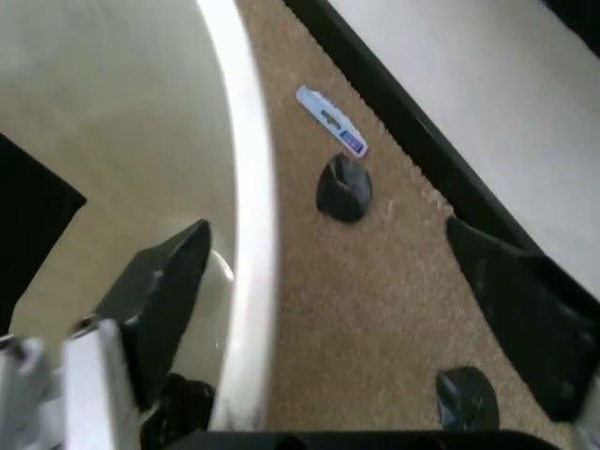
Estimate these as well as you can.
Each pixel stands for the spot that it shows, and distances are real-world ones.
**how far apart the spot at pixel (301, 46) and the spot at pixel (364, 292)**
26.0cm

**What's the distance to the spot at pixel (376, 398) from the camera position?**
31.5cm

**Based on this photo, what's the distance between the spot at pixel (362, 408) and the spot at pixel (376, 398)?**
1.6cm

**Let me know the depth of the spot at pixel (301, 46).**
41.2cm

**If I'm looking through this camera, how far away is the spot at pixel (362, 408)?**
31.4cm

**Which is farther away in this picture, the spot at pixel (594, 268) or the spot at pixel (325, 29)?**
the spot at pixel (325, 29)

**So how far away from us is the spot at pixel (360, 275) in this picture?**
34.5cm

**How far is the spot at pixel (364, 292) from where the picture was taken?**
34.1cm

